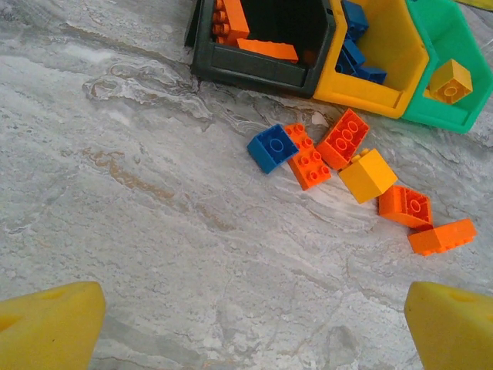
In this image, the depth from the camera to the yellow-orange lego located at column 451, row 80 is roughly 35.3 centimetres.
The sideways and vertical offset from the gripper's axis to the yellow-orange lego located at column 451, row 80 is 23.3 centimetres right and 3.1 centimetres up.
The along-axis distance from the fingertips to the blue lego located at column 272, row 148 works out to 18.0 centimetres.
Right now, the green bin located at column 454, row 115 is 39.5 centimetres from the gripper tips.
